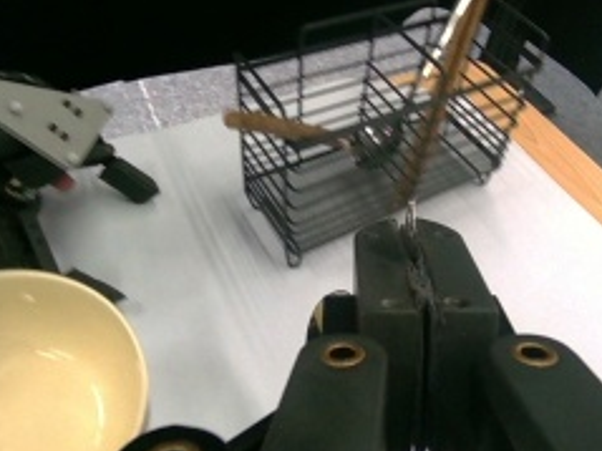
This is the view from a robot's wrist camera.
The chopsticks located at x=459, y=46 has a depth from the camera of 40.3 cm.
Going straight from pixel x=182, y=406 to the chopsticks located at x=459, y=46 covers 31.7 cm.
The camera sees pixel x=222, y=245 at a depth of 42.0 cm.
Pixel x=182, y=406 has a depth from the camera of 34.0 cm.
